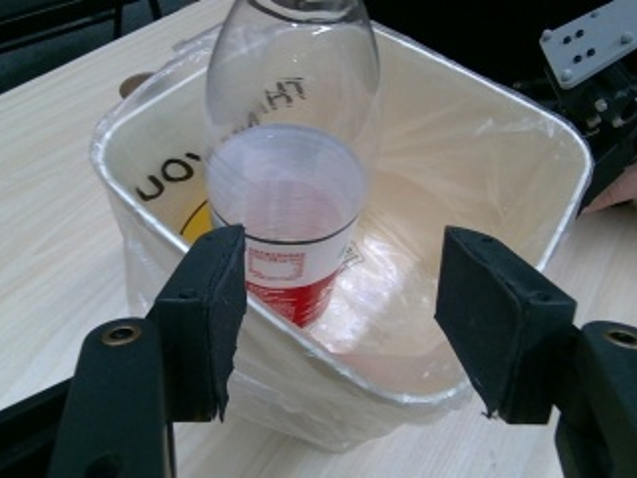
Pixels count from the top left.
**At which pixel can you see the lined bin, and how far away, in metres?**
(504, 130), 0.209 m

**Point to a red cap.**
not in this picture

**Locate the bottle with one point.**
(291, 168)

